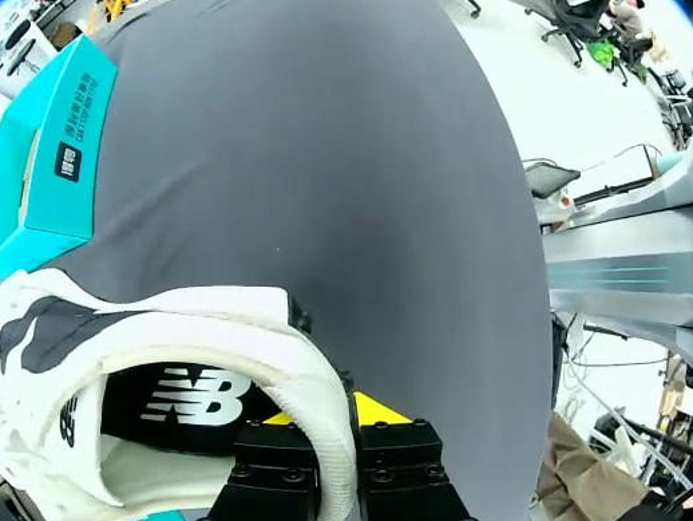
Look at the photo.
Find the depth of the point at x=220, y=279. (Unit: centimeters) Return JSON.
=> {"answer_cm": 31.0}
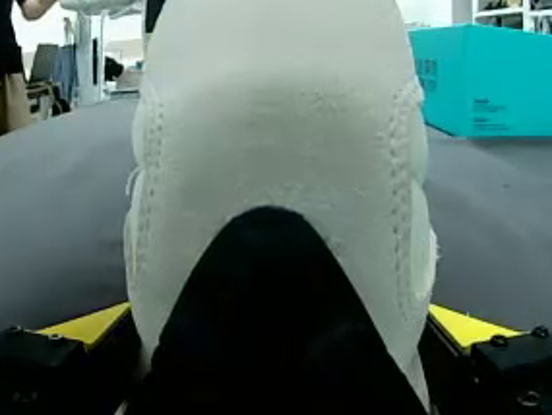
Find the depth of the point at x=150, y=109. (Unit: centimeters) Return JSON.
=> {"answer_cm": 7.8}
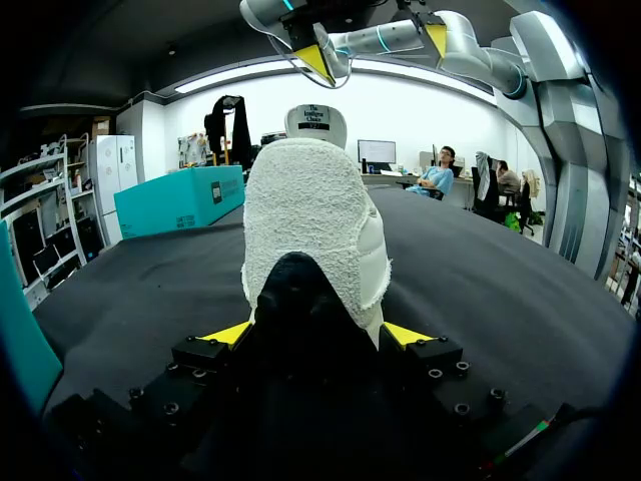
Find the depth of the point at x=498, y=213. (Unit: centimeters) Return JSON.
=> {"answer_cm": 205.6}
